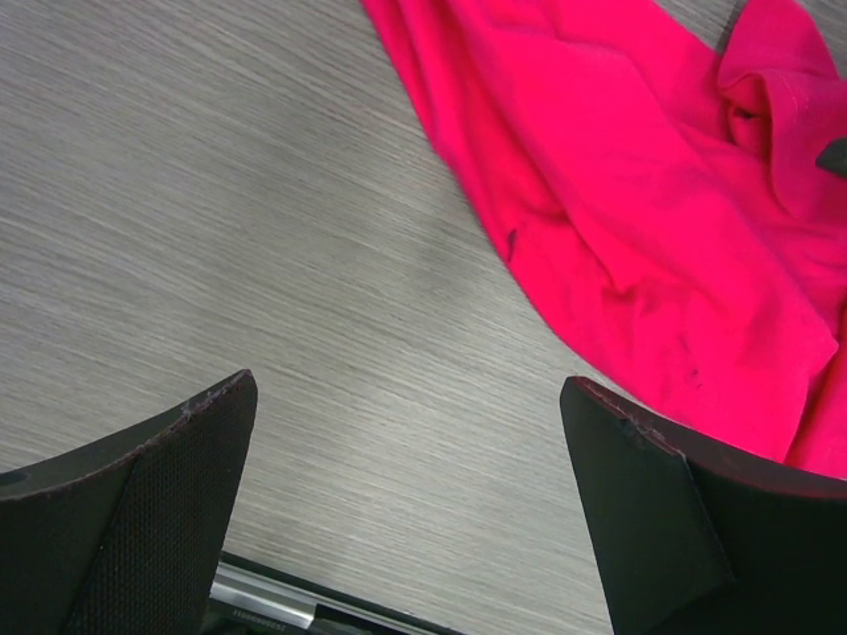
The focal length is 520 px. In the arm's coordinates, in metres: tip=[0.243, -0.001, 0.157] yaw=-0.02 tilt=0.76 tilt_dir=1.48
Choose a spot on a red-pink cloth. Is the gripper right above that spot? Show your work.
Red-pink cloth: pixel (633, 164)
Where the gripper would land: (397, 322)
Gap right in the picture ≈ 0.122 m
Gap up in the picture ≈ 0.084 m
Picture right, in the arm's axes = (cos(yaw), sin(yaw)) = (cos(-0.02), sin(-0.02)) = (1.000, -0.020)
Picture up, in the arm's axes = (-sin(yaw), cos(yaw)) = (0.020, 1.000)
Move = gap right * picture right + gap up * picture up = 0.122 * (1.000, -0.020) + 0.084 * (0.020, 1.000) = (0.124, 0.082) m
New position = tip + move = (0.243, -0.001) + (0.124, 0.082) = (0.367, 0.081) m
Distance to move = sqrt(0.124^2 + 0.082^2) = 0.149 m
Lined up (within 0.02 m)? 0.149 >= 0.02, so no
